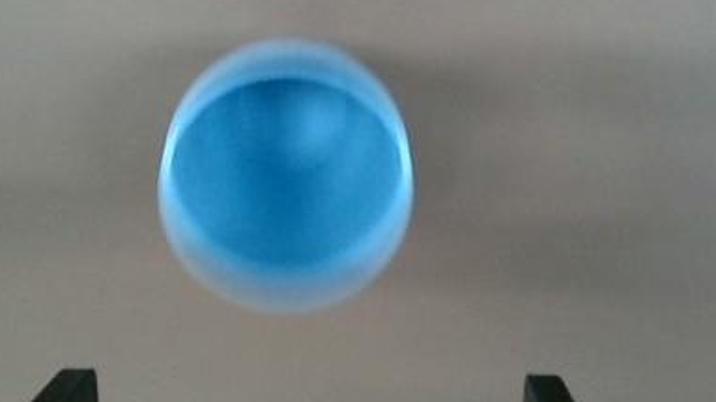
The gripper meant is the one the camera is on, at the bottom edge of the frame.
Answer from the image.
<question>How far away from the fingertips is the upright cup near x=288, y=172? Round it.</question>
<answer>around 16 centimeters</answer>
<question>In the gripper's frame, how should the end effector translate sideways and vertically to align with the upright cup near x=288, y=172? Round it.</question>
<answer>left: 2 centimeters / up: 2 centimeters</answer>
